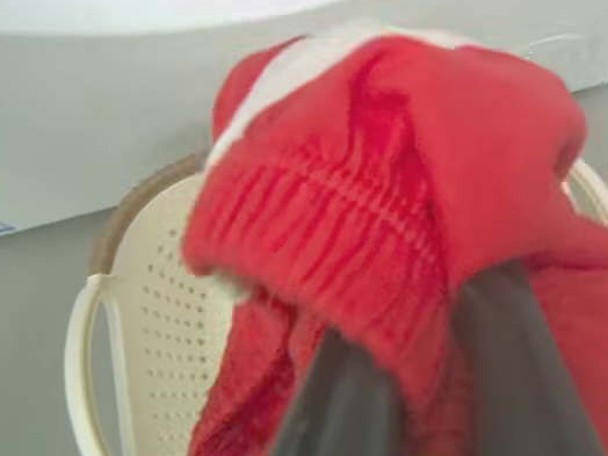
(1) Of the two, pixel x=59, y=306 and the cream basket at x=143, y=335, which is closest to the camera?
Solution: The cream basket at x=143, y=335
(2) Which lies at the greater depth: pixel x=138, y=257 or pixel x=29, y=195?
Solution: Pixel x=29, y=195
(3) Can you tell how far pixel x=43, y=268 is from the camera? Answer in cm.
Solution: 55 cm
